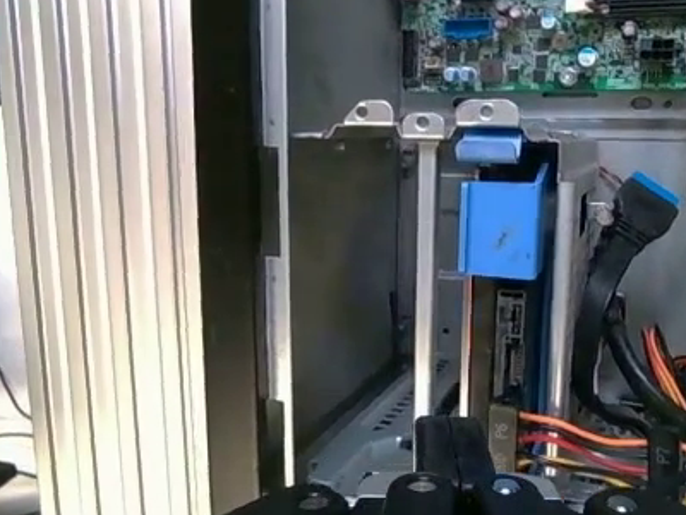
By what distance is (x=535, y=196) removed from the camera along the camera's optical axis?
0.588 feet

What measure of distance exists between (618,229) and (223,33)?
0.157m

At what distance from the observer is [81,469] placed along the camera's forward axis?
1.639ft

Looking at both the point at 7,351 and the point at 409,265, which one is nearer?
the point at 409,265

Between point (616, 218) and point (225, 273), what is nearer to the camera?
point (225, 273)

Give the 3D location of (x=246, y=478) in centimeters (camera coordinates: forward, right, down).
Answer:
(21.6, -3.0, 6.9)

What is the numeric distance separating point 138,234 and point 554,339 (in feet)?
1.045

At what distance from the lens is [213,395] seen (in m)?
0.215

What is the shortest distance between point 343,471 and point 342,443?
1.9 centimetres

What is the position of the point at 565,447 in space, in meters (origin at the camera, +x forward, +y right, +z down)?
(0.191, 0.064, 0.055)

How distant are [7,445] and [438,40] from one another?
57.9cm

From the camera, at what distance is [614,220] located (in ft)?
0.826

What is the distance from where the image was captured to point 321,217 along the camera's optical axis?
0.874ft

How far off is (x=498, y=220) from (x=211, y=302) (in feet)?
0.292

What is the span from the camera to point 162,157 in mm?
426

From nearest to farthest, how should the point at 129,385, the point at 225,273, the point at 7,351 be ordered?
the point at 225,273
the point at 129,385
the point at 7,351

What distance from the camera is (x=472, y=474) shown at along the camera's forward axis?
0.406ft

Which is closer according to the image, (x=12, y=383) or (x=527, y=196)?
(x=527, y=196)

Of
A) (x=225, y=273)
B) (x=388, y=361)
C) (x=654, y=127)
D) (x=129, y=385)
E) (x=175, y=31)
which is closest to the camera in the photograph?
(x=225, y=273)

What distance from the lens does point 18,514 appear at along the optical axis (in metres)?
0.662

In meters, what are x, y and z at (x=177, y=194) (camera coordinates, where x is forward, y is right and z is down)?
(0.430, -0.102, -0.039)

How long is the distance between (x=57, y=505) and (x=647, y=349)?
435 millimetres

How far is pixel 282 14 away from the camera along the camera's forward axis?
191 mm
